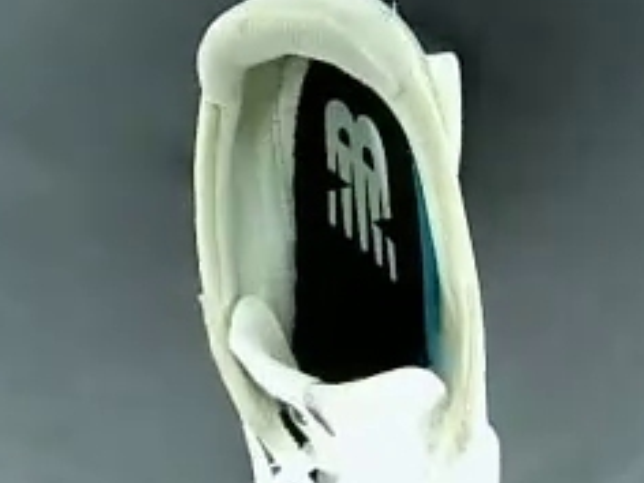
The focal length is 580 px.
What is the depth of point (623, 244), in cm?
23.5
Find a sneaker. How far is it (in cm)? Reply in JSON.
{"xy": [334, 236], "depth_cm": 20.1}
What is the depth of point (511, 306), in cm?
24.5
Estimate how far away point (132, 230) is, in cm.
24.7
